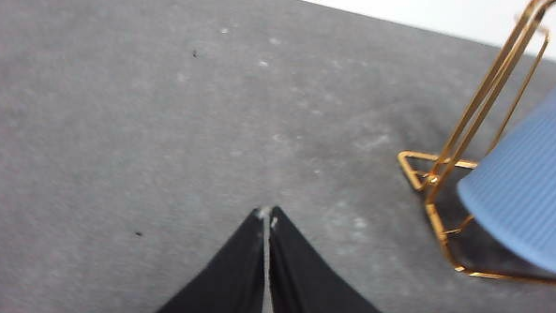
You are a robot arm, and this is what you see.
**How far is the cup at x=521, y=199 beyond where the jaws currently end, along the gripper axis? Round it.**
~0.11 meters

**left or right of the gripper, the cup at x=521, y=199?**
right

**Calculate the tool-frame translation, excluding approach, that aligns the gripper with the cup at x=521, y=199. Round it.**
0.15 meters to the right, 0.06 meters down

